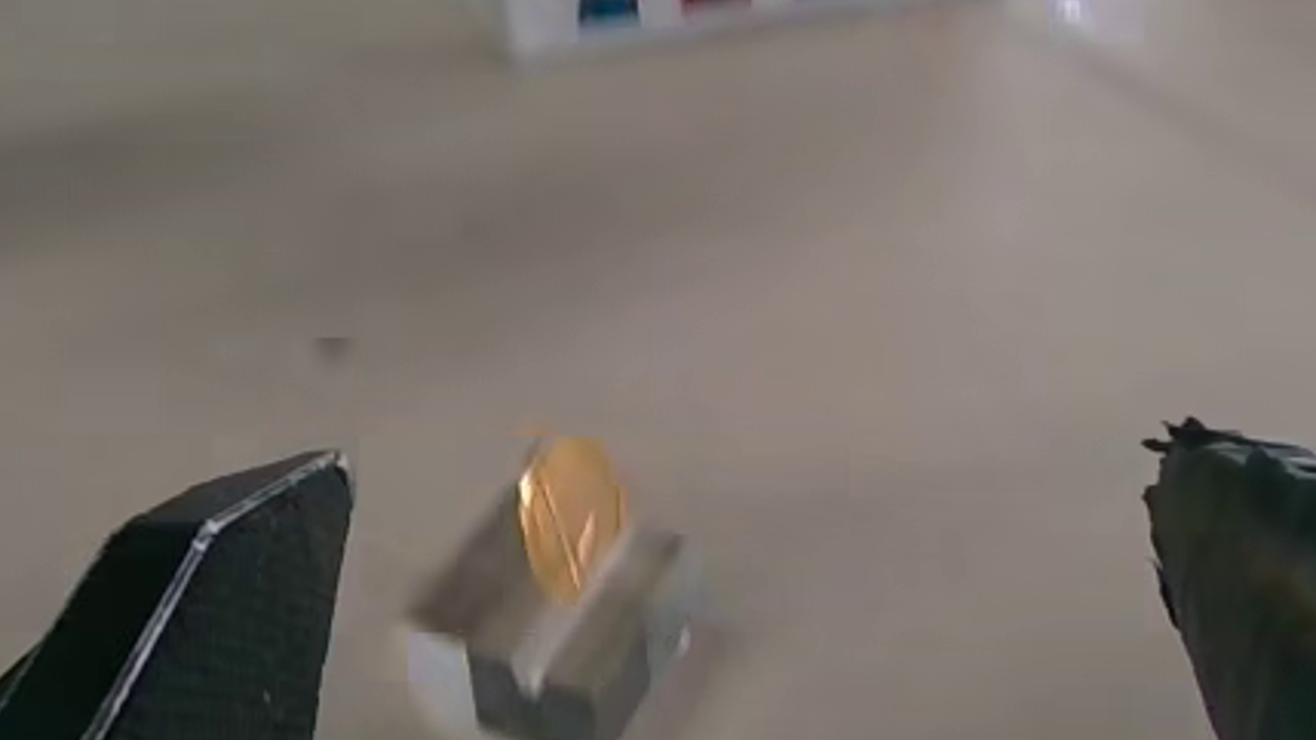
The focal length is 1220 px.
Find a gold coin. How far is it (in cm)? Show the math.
Location: (569, 486)
Opposite edges: (519, 520), (624, 520)
Size in pixels = 624 - 519 = 105 px
Physical size ≈ 1.5 cm
Distance = focal length * physical size / size in pixels = 1220 * 1.5 / 105 = 17.4 cm
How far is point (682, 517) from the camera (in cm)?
18.0
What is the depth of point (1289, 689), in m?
0.08
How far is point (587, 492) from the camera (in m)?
0.17
